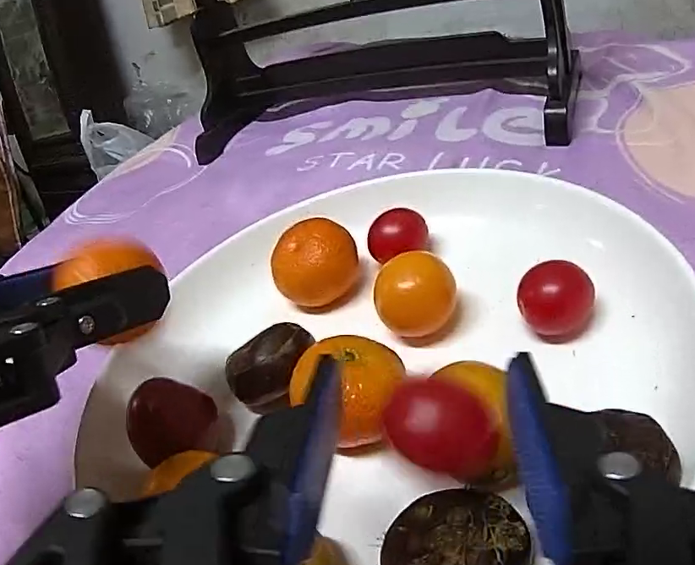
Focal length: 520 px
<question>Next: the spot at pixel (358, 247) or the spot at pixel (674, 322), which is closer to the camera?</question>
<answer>The spot at pixel (674, 322).</answer>
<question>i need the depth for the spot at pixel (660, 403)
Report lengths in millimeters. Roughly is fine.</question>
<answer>147mm.</answer>
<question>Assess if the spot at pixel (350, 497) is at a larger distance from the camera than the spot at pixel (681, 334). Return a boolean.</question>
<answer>True</answer>
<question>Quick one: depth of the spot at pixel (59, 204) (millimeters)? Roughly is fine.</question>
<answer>1705mm.</answer>
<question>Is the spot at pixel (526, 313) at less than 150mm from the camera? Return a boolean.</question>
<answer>False</answer>
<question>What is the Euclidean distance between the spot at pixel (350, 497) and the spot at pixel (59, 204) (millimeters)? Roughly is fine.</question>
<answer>1902mm.</answer>
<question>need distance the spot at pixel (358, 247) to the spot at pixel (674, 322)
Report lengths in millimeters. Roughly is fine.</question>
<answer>167mm.</answer>
